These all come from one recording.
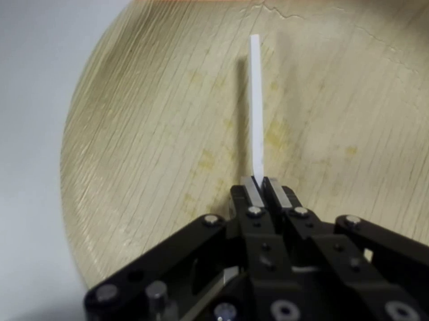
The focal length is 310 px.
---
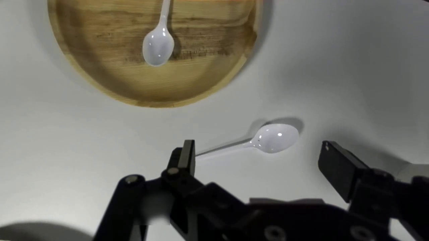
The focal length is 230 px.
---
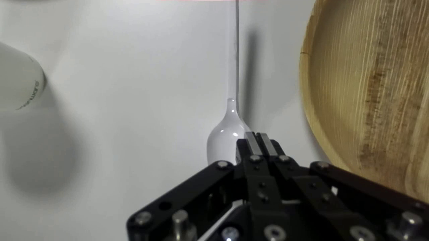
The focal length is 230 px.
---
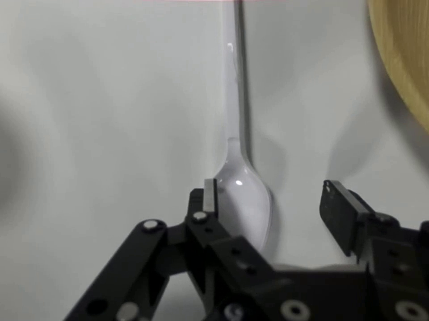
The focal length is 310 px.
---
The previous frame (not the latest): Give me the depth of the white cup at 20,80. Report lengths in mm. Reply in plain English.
The estimated depth of the white cup at 20,80 from the camera is 180mm.
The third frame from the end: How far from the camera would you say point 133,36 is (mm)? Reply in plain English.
Seen from the camera, point 133,36 lies at a depth of 294mm.
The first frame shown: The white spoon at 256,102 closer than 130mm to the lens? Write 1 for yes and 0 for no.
0
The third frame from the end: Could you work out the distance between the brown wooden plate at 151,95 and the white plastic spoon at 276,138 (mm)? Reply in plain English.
A straight line from the brown wooden plate at 151,95 to the white plastic spoon at 276,138 would be 167mm long.
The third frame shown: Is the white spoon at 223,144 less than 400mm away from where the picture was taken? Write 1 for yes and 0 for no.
1
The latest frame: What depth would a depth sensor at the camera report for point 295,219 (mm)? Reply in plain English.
The picture puts point 295,219 at a depth of 178mm.
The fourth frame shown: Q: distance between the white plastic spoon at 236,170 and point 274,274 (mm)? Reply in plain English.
The distance separating the white plastic spoon at 236,170 and point 274,274 is roughly 92mm.
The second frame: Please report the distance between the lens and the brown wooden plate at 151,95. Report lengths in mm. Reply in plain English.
The brown wooden plate at 151,95 appears at a camera distance of 279mm.
